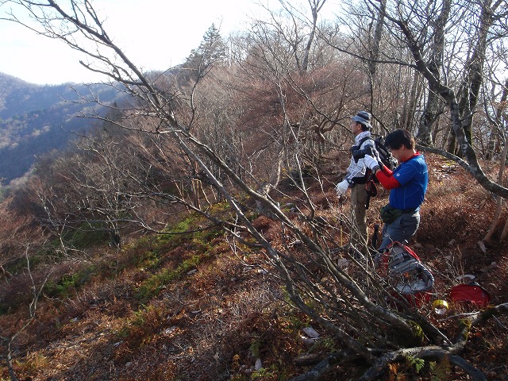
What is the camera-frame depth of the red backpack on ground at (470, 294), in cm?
290.2
